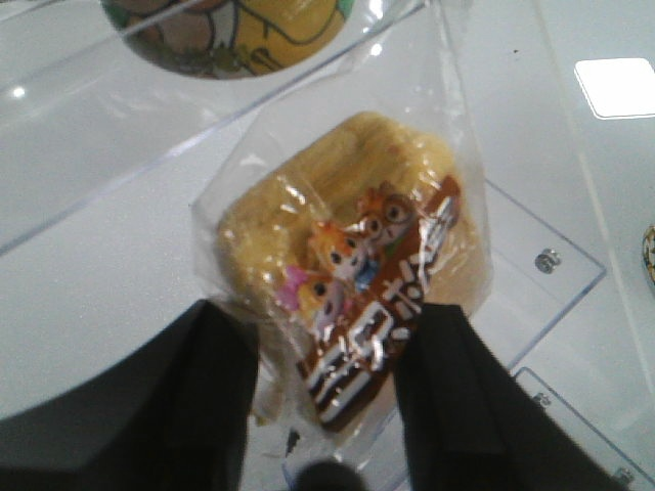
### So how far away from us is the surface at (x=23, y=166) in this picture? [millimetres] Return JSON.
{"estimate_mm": 368}

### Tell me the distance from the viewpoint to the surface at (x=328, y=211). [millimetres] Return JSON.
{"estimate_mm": 111}

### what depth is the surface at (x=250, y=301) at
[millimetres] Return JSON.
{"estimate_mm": 103}

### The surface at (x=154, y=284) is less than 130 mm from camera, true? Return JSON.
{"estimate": false}

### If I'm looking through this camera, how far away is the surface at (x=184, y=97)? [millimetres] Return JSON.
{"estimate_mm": 404}

